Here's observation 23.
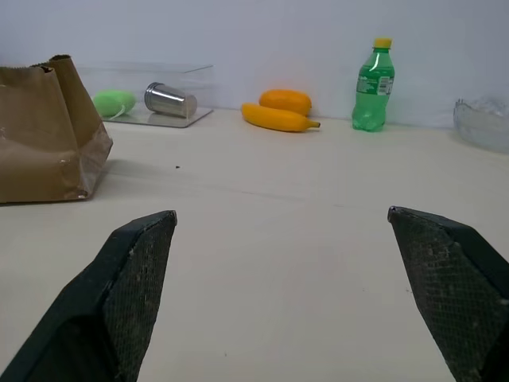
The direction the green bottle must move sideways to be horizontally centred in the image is left.
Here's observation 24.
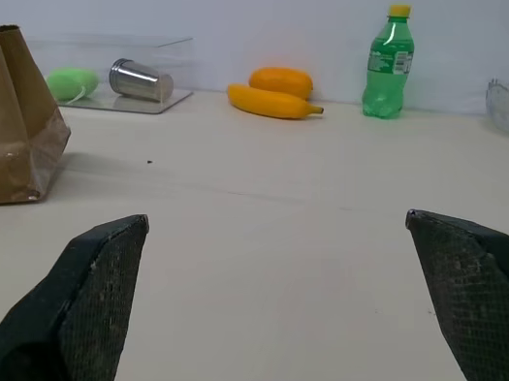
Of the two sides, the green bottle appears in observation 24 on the right.
